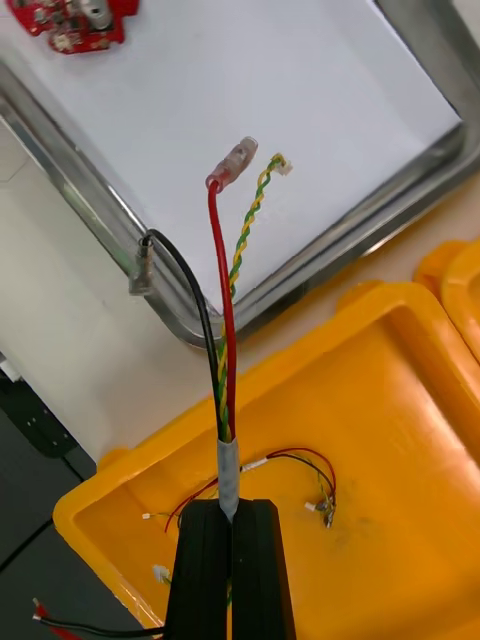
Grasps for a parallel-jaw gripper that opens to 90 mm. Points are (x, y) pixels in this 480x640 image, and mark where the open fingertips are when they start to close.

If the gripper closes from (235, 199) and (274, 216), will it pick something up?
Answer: Yes

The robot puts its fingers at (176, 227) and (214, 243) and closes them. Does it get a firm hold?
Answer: No

